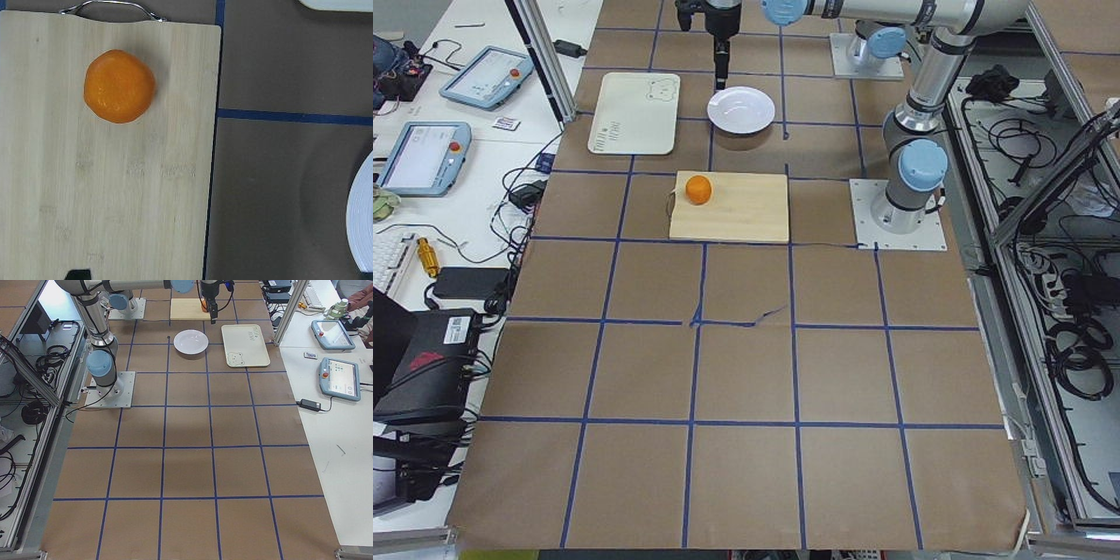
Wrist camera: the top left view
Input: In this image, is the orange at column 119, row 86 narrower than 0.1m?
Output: Yes
